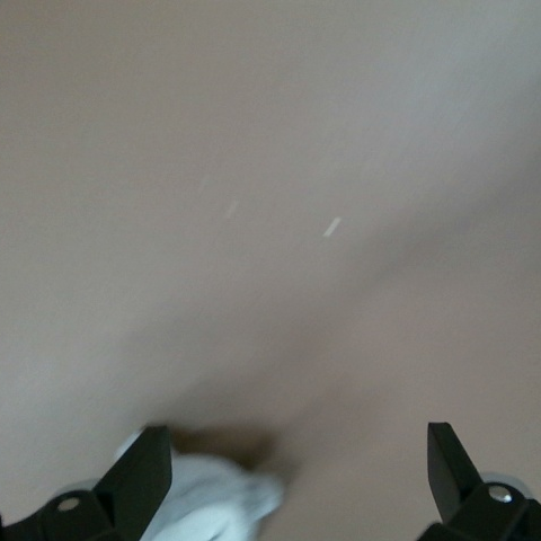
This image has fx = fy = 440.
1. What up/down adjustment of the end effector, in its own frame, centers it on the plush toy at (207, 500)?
down: 10.8 cm
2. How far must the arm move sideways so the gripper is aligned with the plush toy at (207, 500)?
left: 6.9 cm
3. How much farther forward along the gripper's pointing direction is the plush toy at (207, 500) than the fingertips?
~11.5 cm
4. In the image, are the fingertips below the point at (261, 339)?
yes
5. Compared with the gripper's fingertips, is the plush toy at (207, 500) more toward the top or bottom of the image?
bottom
